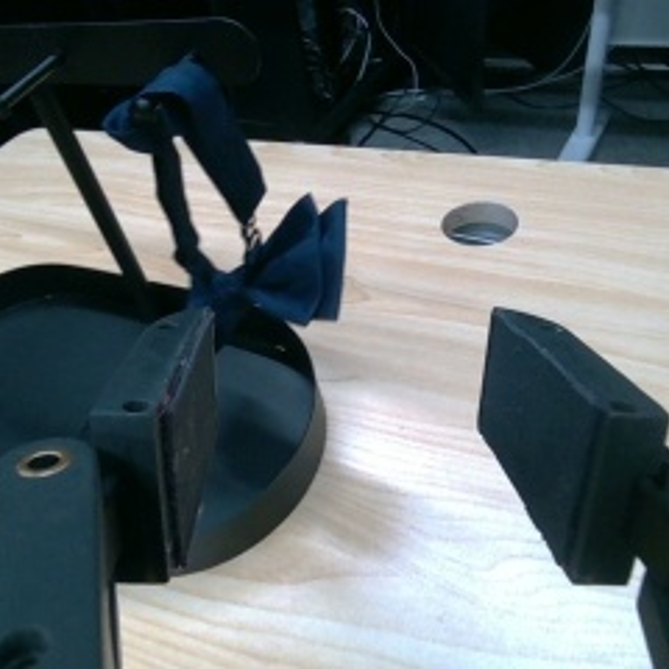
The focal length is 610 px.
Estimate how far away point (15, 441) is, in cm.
35.0
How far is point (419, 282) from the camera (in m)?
0.38
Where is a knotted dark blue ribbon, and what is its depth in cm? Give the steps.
Position in the image: (285, 280)
Edges: (176, 67), (303, 324)
Apparent size = sqrt((303 - 176)^2 + (324 - 67)^2) = 287 px
Real size ≈ 10.5 cm
Depth = focal length * real size / apparent size = 610 * 10.5 / 287 = 22.3 cm
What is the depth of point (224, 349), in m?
0.37
